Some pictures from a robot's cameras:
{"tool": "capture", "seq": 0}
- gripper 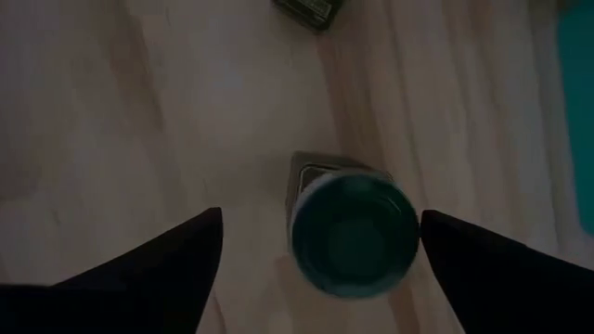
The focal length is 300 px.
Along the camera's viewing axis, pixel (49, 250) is twenty centimetres out.
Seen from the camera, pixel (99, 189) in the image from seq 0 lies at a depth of twenty centimetres.
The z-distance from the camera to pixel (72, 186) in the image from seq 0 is twenty centimetres.
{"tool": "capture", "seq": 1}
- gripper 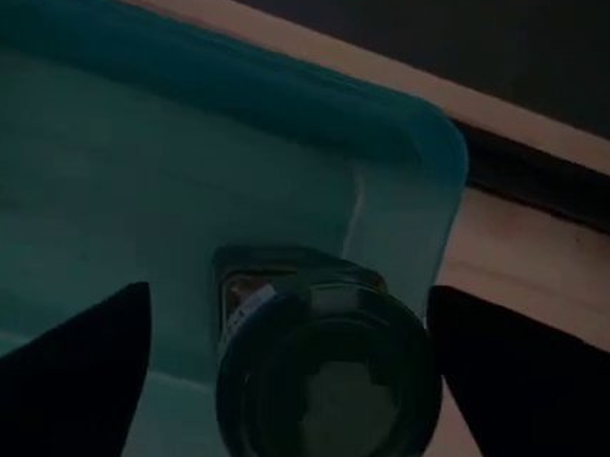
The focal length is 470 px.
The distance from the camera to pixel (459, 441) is twenty-two centimetres.
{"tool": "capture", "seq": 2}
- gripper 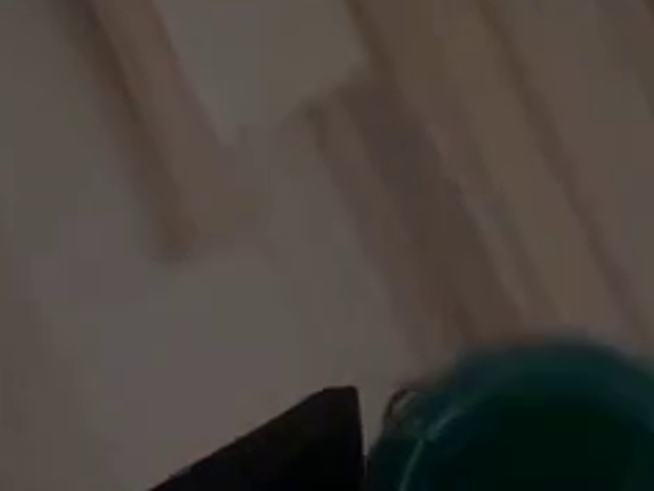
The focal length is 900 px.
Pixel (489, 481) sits nine centimetres from the camera.
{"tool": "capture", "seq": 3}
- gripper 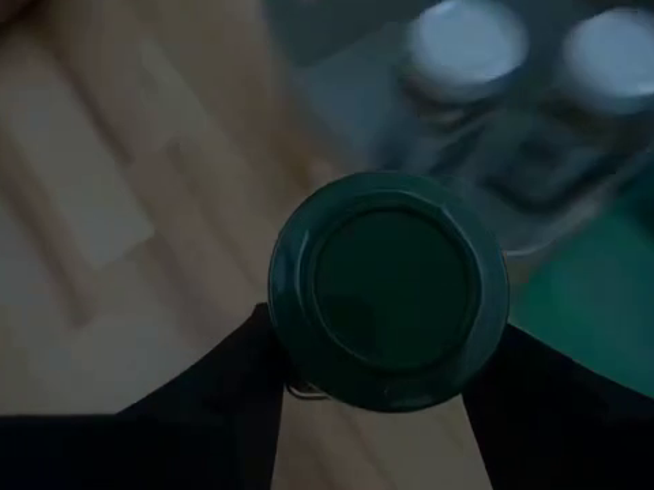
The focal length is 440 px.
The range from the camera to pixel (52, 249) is twenty-six centimetres.
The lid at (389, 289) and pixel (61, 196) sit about twenty-six centimetres from each other.
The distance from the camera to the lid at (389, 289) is eight centimetres.
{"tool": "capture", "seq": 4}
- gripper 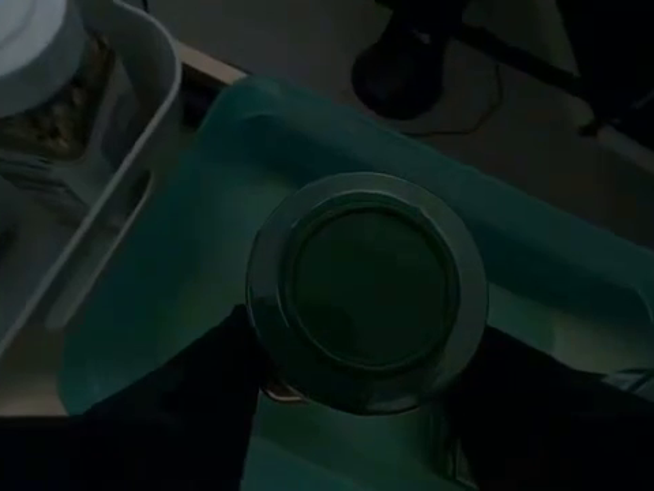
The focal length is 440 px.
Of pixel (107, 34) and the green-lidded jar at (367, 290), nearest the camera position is the green-lidded jar at (367, 290).
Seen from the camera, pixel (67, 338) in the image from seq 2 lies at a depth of twenty-two centimetres.
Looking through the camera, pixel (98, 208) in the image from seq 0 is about twenty centimetres away.
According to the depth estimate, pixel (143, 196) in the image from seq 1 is eighteen centimetres from the camera.
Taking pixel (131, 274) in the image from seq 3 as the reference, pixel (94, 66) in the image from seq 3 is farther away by five centimetres.
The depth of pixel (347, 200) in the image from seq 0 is ten centimetres.
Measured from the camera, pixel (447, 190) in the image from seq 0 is twenty-two centimetres away.
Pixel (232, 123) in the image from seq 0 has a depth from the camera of twenty centimetres.
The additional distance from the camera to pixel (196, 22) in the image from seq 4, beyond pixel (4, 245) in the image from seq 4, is one hundred six centimetres.
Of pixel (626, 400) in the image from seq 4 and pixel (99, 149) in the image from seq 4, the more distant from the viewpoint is pixel (99, 149) in the image from seq 4.
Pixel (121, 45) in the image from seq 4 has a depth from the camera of fifteen centimetres.
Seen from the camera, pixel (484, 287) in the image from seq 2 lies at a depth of twenty-one centimetres.
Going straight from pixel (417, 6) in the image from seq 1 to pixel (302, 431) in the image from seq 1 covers one hundred seventeen centimetres.
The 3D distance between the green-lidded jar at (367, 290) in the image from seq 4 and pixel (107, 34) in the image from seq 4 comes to thirteen centimetres.
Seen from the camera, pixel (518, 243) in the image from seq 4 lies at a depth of eighteen centimetres.
